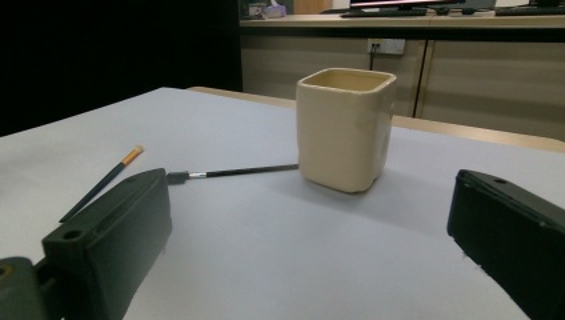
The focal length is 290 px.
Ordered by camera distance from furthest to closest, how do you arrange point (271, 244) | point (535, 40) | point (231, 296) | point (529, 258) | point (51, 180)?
point (535, 40), point (51, 180), point (271, 244), point (231, 296), point (529, 258)

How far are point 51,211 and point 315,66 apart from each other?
1.497m

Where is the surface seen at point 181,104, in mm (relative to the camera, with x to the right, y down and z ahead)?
(-206, -112, 595)

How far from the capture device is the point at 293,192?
0.313 metres

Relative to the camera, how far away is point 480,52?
1.235 m

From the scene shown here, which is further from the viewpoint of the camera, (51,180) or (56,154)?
(56,154)

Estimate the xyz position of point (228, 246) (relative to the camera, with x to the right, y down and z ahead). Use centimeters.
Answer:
(-4.6, 7.5, 24.9)

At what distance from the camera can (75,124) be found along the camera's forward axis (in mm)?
527

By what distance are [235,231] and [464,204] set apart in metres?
0.214

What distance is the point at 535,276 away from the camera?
0.062 metres

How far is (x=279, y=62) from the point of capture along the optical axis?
1.721 metres

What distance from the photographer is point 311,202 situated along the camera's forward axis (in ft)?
0.971

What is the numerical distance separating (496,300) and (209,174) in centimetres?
28.8

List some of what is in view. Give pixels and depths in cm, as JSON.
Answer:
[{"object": "cup", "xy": [344, 127], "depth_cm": 26.3}]

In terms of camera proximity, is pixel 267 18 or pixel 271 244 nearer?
pixel 271 244

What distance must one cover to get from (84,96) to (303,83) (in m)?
0.937

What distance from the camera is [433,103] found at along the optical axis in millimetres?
1422

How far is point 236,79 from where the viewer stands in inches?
59.60
